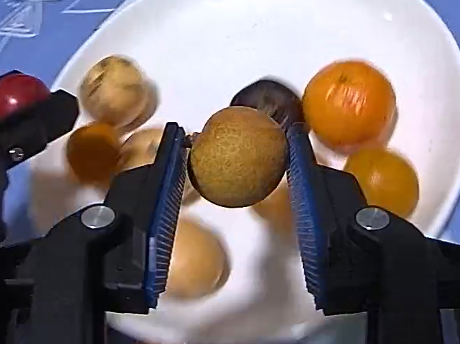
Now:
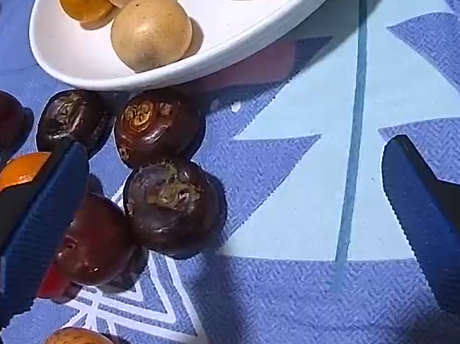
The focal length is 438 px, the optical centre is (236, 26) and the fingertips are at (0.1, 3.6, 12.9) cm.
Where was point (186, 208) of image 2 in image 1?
out of view
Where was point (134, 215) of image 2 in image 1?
out of view
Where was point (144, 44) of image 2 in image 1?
[173, 283]
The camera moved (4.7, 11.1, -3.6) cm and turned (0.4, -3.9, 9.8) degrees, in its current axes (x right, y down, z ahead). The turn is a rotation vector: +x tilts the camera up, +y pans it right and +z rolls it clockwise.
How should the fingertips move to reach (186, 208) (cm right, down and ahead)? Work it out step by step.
Same point in image 1: out of view, so can't triangulate
Estimated depth ~ 15.5 cm
Right of the camera ~ -1.9 cm
Down from the camera ~ 6.9 cm
From the fingertips = (right, down, depth) - fingertips = (-1.9, 6.9, 15.5) - (0.1, 3.6, 12.9) = (-2.0, 3.3, 2.6) cm
Between the fingers? no
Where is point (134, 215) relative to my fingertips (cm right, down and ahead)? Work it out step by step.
Same point in image 1: out of view, so can't triangulate
Estimated depth ~ 15.9 cm
Right of the camera ~ -4.1 cm
Down from the camera ~ 7.5 cm
From the fingertips = (right, down, depth) - fingertips = (-4.1, 7.5, 15.9) - (0.1, 3.6, 12.9) = (-4.2, 3.9, 3.0) cm
Between the fingers? no
